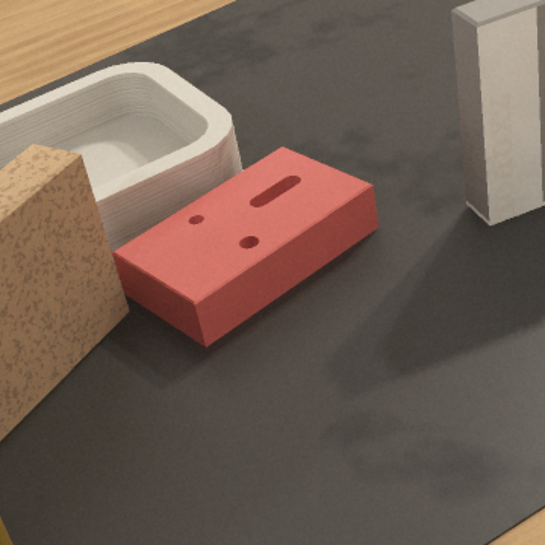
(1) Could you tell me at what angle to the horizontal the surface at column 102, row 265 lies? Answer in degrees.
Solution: Approximately 90 deg
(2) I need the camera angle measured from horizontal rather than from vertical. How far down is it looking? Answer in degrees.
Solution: Approximately 37 deg
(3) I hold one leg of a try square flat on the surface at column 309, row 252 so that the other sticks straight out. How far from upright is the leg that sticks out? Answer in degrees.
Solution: Approximately 90 deg
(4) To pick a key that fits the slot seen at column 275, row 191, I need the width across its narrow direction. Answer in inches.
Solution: Approximately 0.2 in
